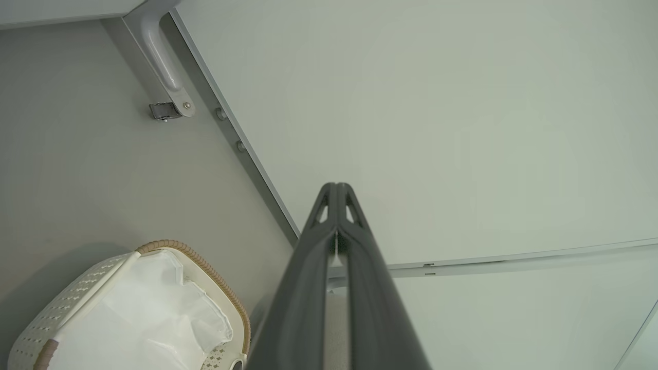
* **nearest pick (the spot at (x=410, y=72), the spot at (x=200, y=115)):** The spot at (x=410, y=72)
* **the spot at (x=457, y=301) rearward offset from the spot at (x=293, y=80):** 0.323 metres
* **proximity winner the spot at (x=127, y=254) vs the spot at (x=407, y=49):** The spot at (x=127, y=254)
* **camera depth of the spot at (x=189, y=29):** 0.559 metres
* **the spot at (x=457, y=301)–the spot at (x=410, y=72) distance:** 0.838 metres
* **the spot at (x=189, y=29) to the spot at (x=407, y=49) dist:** 0.489 metres
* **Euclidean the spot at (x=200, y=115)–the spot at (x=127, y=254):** 0.425 metres
